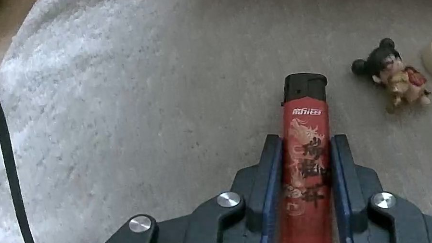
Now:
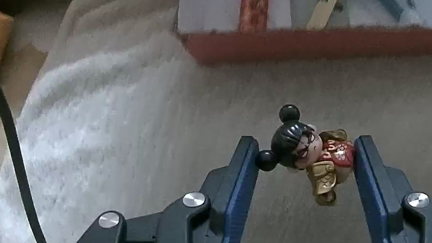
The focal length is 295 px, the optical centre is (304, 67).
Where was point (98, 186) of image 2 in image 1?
[92, 90]
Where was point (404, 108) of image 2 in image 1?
[410, 30]
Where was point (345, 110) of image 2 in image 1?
[353, 25]
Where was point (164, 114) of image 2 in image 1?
[170, 20]
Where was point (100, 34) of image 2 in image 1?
out of view
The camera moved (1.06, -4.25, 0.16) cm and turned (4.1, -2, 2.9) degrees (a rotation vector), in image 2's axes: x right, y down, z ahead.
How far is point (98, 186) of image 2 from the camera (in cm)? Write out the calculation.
Match in image 1: (92, 90)
Lens distortion: too large to triangulate
Estimated depth ≈ 13.2 cm
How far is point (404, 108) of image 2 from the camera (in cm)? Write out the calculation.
Match in image 1: (410, 30)
Lens distortion: too large to triangulate
Estimated depth ≈ 18.8 cm
